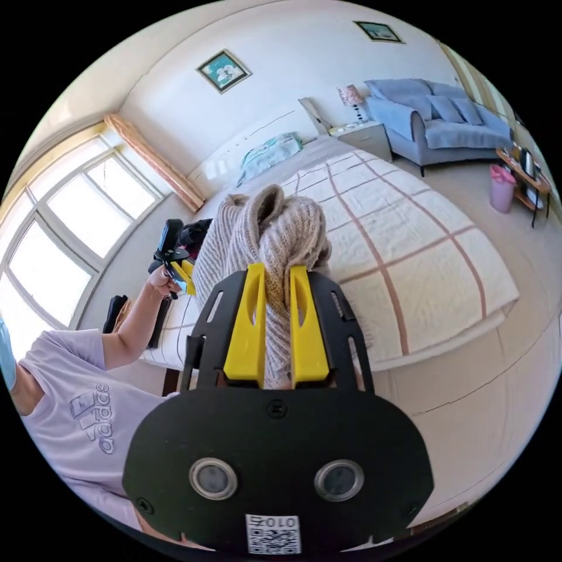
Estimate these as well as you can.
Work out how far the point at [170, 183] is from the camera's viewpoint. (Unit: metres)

1.61 metres.

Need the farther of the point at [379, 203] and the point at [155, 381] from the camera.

The point at [155, 381].

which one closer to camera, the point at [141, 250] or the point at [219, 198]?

The point at [141, 250].

